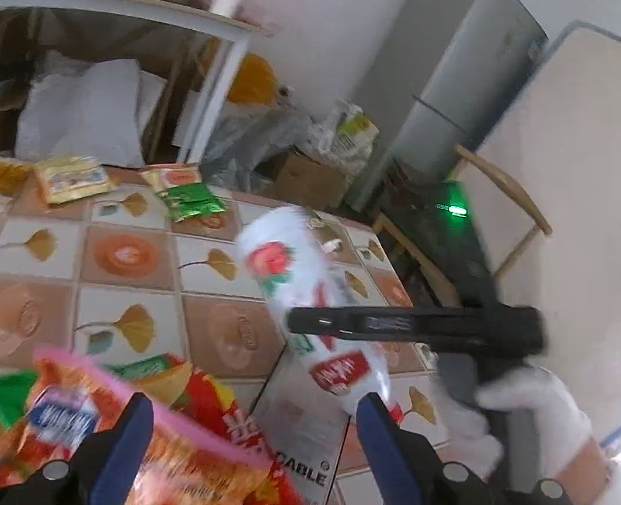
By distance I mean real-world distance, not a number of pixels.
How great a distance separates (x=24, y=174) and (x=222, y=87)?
1.916 ft

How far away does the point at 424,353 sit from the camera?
1.507ft

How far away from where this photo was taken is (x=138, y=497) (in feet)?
0.409

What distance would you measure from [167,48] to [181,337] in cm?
173.6

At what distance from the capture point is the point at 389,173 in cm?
166.3

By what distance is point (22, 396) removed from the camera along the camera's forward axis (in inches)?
5.88

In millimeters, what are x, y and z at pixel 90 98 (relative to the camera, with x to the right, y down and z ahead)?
(-799, -635, 1104)

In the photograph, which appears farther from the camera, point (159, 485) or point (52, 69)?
point (52, 69)

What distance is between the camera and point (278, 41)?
1.831 meters

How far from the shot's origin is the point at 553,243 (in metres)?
1.261

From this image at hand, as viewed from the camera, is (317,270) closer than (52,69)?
Yes

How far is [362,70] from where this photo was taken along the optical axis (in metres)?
2.078

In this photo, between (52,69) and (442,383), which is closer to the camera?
(442,383)

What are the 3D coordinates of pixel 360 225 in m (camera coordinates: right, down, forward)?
(0.096, -0.052, 0.679)

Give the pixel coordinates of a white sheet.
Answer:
[303, 433]

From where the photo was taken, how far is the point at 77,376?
0.152 metres

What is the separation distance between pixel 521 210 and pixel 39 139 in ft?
6.548

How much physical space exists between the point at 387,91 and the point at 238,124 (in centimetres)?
92.2
